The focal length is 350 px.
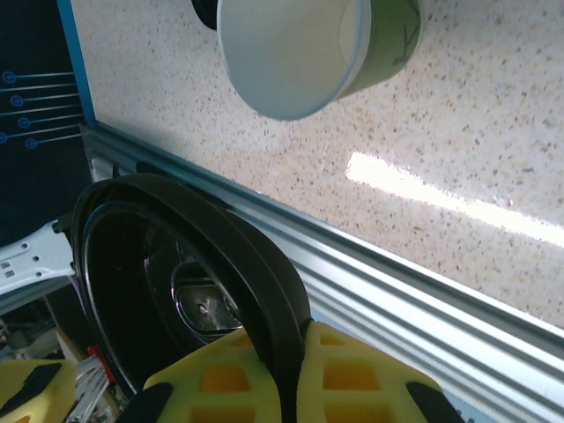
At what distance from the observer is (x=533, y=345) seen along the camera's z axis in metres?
0.24

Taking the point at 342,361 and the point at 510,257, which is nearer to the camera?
the point at 342,361

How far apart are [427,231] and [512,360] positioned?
0.382 ft

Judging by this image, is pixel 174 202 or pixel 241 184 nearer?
pixel 174 202

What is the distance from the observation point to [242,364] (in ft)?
0.23

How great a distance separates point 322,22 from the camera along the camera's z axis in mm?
243

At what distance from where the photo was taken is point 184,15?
0.36 meters

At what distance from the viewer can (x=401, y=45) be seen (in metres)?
0.19

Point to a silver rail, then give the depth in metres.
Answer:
(397, 291), 0.307 metres

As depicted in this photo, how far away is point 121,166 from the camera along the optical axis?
23.29 inches

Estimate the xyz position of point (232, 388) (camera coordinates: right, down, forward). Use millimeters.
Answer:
(-10, 35, 69)

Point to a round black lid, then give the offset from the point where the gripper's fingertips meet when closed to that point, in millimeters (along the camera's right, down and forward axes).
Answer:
(176, 264), offset (-38, -18, 25)

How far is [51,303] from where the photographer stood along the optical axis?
1.96m

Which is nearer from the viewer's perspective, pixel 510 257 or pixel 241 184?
pixel 510 257

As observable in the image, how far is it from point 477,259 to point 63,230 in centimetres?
40.0

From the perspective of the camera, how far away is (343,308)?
1.180 ft

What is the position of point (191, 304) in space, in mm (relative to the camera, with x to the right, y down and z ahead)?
(-32, 31, 121)

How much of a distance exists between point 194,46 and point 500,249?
0.34 metres

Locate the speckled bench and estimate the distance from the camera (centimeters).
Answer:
(476, 132), 22.1 centimeters

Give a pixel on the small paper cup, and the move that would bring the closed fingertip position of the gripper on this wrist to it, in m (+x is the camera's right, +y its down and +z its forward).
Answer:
(291, 53), offset (0.004, -0.139, 0.128)

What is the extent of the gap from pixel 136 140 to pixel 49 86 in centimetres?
22.1
